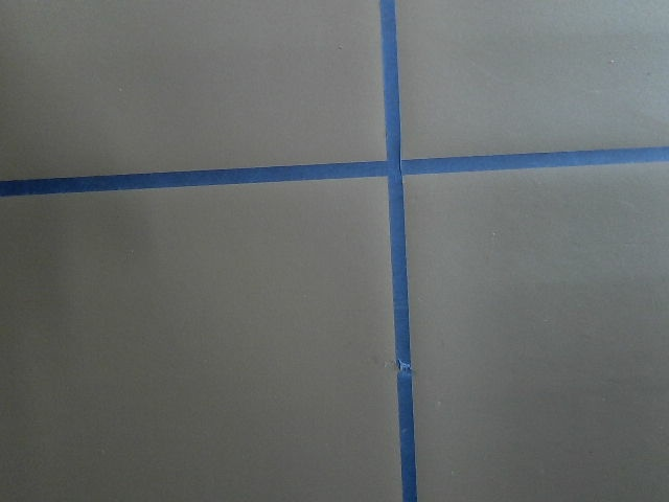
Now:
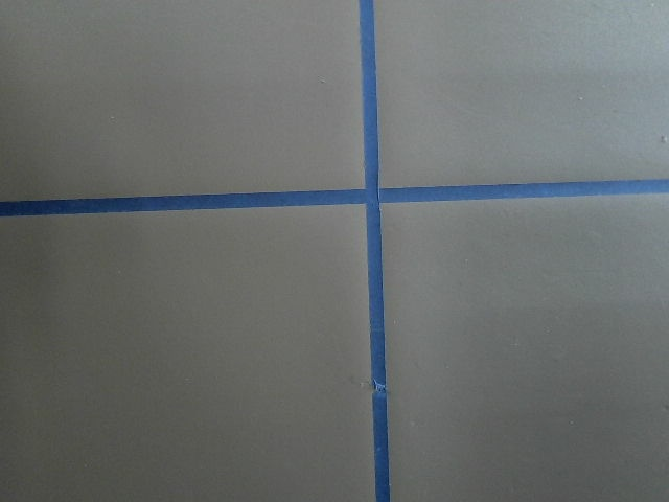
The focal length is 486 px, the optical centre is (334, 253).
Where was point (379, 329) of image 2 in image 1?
[403, 307]
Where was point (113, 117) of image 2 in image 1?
[121, 89]
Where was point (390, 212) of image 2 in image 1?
[413, 185]
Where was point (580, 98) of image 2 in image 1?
[612, 61]
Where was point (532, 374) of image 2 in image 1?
[562, 351]
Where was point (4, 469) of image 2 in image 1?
[19, 457]
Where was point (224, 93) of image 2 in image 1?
[236, 62]
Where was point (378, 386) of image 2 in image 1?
[403, 366]
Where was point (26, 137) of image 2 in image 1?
[31, 112]
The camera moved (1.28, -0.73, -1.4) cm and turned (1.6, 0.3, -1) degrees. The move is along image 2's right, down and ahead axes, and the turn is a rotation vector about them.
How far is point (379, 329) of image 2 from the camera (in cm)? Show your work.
In image 1: (403, 307)
Lens distortion: small
Without the rotation = (403, 307) rotated by (-1.6, -0.3, 1) degrees = (400, 322)
Disparity in x = 400 - 379 = 21 px
Pixels from centre = 400 - 334 = 66 px
Depth = (focal length · move right - pixels from centre · move ahead) / disparity = (486 · 1.28 - 66 · (-1.4)) / 21 = (622.08 - (-92.4)) / 21 = 714.48 / 21 = 34.0 cm
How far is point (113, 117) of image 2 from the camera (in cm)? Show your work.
In image 1: (121, 89)
Lens distortion: small
Without the rotation = (121, 89) rotated by (-1.6, -0.3, 1) degrees = (123, 100)
Disparity in y = 100 - 117 = -17 px
Pixels from centre = 100 - 253 = -153 px
Depth = (focal length · move down - pixels from centre · move ahead) / disparity = (486 · (-0.73) - (-153) · (-1.4)) / (-17) = (-354.78 - 214.2) / (-17) = -568.98 / (-17) = 33.5 cm
